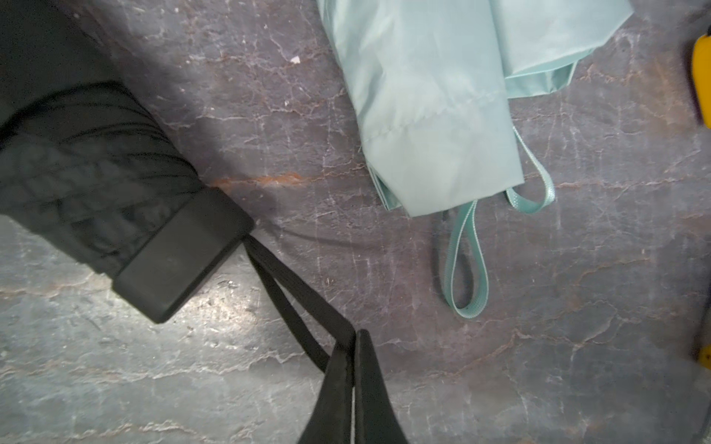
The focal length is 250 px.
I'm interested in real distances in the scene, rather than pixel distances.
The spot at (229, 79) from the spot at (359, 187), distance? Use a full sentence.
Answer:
As the crow flies, the spot at (229, 79) to the spot at (359, 187) is 8.1 cm.
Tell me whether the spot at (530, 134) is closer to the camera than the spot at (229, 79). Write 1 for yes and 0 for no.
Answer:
0
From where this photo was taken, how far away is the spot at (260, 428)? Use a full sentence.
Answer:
The range from the camera to the spot at (260, 428) is 12.8 cm.
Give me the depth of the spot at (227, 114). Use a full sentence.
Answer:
Seen from the camera, the spot at (227, 114) lies at a depth of 12.2 cm.
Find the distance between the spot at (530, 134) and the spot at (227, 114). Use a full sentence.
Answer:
The Euclidean distance from the spot at (530, 134) to the spot at (227, 114) measures 17.4 cm.
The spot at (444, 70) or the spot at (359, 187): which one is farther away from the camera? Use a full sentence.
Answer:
Between the spot at (359, 187) and the spot at (444, 70), the one that lies farther from the camera is the spot at (359, 187).
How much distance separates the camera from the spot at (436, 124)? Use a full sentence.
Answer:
In this image, the depth of the spot at (436, 124) is roughly 10.3 cm.
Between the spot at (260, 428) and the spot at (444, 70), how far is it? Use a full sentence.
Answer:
The estimated distance from the spot at (260, 428) to the spot at (444, 70) is 18.1 cm.
